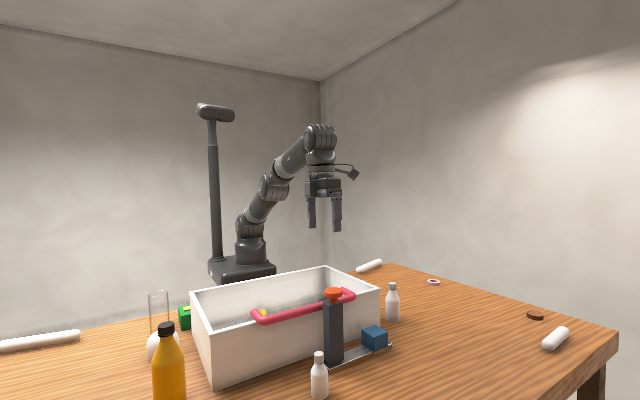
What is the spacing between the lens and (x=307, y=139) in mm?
741

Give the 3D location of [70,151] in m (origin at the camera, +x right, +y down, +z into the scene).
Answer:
(-2.152, -0.418, 2.558)

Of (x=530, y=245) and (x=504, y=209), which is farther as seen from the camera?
(x=504, y=209)

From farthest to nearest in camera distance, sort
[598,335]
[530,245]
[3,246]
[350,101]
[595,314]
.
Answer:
[350,101]
[3,246]
[530,245]
[595,314]
[598,335]

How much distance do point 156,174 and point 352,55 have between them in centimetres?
230.1

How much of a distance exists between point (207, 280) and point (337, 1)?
2854mm

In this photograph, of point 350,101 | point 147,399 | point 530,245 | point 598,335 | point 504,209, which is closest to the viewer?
point 147,399

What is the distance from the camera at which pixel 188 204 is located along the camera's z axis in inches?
120.52

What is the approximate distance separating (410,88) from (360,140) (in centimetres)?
77.8

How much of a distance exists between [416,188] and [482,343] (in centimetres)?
188.1

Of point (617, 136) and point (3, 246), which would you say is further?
point (3, 246)

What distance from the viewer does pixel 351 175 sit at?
2.558 feet

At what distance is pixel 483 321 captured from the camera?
0.92m

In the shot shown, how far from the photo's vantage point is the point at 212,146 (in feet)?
4.82

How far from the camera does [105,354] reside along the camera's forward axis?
79.4 centimetres

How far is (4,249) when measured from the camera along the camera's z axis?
2370 millimetres

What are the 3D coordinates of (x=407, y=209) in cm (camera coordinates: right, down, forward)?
(78.9, 8.6, 267.4)

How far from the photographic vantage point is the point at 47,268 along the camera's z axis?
2.51 metres

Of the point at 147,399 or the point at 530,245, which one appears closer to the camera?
the point at 147,399

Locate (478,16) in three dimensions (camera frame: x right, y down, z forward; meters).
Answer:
(1.090, -1.261, 2.039)

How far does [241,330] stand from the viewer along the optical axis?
664mm

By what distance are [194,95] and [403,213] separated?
7.884 feet

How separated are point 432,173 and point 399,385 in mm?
2028
